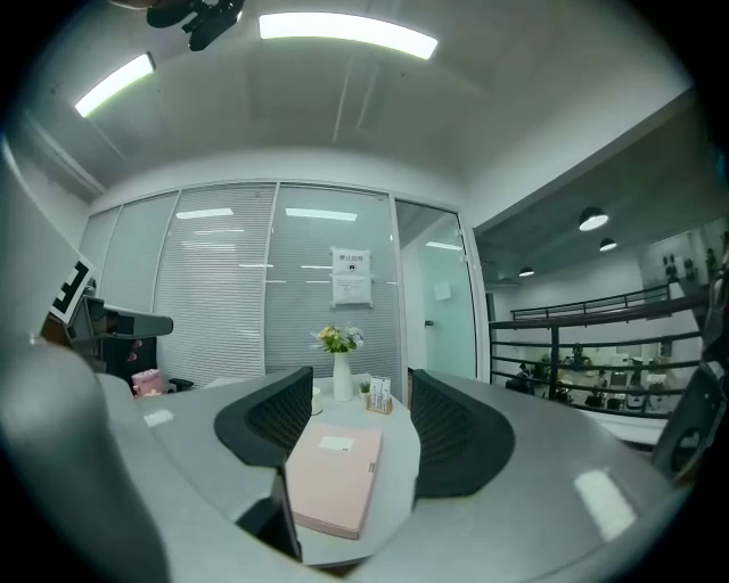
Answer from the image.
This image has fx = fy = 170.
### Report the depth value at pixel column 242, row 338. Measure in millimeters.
1078 mm.

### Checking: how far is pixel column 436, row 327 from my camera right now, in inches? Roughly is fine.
85 in.

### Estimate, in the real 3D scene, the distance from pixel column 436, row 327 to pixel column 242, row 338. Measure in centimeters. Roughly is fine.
217 cm.

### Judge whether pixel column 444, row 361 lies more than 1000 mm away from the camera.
Yes.

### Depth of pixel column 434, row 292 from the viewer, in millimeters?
2193 mm.

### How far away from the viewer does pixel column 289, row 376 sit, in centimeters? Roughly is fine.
8 cm.

